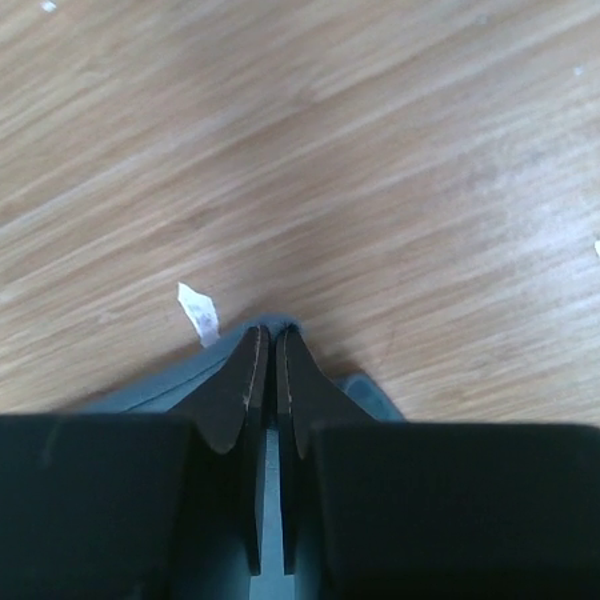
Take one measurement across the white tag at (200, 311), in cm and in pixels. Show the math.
Real span ≈ 2.0 cm
Edges: (186, 284), (215, 339)
Span in the image = √((215 − 186)² + (339 − 284)²) = 62 px
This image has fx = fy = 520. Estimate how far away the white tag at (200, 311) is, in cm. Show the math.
Distance = focal length × real span / span in the image = 520 × 2.0 / 62 = 16.8 cm
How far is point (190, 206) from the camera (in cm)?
15.6
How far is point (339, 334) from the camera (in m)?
0.161
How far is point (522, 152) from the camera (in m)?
0.135
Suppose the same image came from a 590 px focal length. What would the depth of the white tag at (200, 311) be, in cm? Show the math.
Distance = focal length × real span / span in the image = 590 × 2.0 / 62 = 19.0 cm
